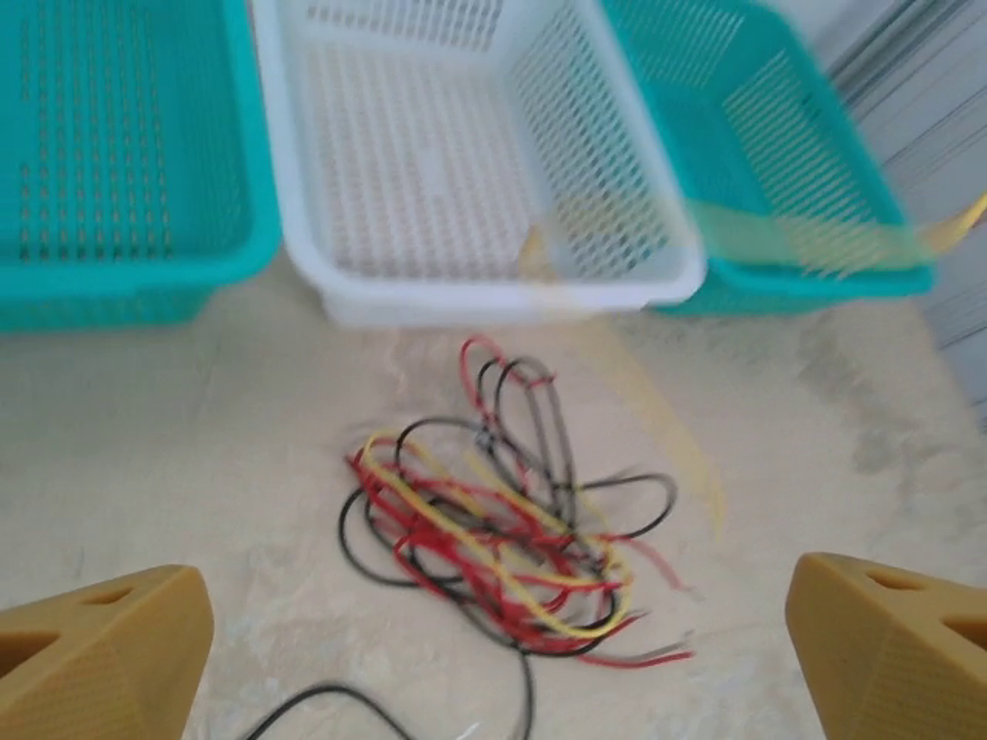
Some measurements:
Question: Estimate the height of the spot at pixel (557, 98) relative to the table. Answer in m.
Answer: It's 0.051 metres up.

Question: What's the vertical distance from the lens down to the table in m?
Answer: It's 0.351 metres up.

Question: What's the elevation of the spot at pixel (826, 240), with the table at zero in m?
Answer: It's 0.046 metres up.

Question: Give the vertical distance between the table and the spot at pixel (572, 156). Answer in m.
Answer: Its height is 0.046 metres.

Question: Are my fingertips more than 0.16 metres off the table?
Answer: Yep.

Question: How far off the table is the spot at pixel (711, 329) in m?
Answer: Its height is 0.000 metres.

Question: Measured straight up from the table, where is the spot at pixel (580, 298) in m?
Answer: It's 0.104 metres up.

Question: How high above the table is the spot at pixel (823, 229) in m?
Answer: It's 0.048 metres up.

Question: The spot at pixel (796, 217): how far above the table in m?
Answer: Its height is 0.031 metres.

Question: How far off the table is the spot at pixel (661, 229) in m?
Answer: Its height is 0.093 metres.

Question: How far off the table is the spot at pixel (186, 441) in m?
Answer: Its height is 0.000 metres.

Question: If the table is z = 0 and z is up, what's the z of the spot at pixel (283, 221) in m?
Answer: Its height is 0.105 metres.

